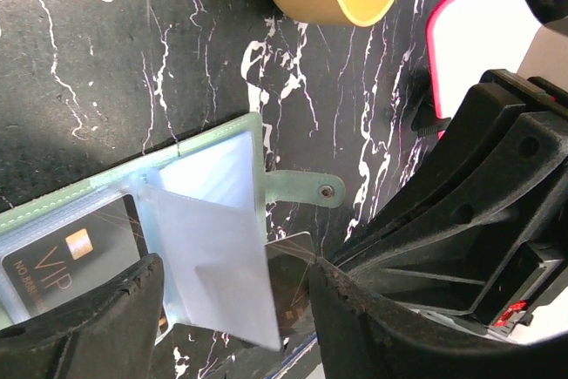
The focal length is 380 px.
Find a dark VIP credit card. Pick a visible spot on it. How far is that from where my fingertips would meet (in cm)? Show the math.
Where the fingertips would meet: at (234, 257), depth ~ 14.9 cm
Dark VIP credit card: at (66, 263), depth ~ 14.4 cm
Ahead = object depth - fingertip depth = 14.4 - 14.9 = -0.5 cm
Right of the fingertips ~ -6.5 cm
Down from the fingertips ~ 0.2 cm
Distance = sqrt(ahead**2 + right**2 + down**2) = sqrt((-0.5)**2 + (-6.5)**2 + 0.2**2) = 6.5 cm
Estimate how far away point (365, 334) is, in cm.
8.1
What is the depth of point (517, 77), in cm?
15.7
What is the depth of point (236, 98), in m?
0.196
